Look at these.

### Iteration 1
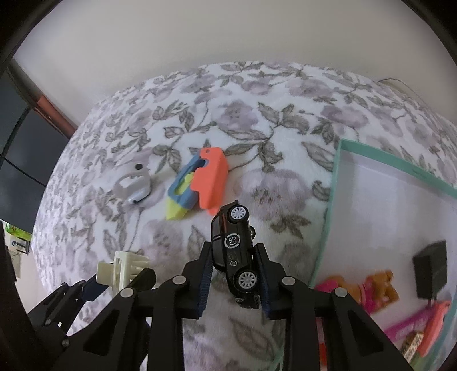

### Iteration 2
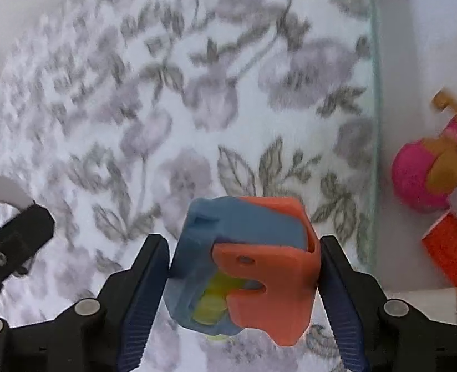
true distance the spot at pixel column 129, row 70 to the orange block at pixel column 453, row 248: 350 mm
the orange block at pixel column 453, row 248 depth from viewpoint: 141 mm
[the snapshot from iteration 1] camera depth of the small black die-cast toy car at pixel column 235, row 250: 102 mm
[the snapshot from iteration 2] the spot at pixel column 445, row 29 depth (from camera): 181 mm
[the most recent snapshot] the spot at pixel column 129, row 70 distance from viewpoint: 358 mm
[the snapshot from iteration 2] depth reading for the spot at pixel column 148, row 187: 294 mm
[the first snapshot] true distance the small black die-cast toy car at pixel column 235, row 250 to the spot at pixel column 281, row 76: 296 mm
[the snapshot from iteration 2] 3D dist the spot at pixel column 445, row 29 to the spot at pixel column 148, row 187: 267 mm
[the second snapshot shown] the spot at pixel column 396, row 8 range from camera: 202 mm
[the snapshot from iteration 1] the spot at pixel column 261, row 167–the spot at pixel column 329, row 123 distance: 109 mm
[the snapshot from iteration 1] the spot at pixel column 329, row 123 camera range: 180 mm
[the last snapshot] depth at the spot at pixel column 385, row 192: 186 mm
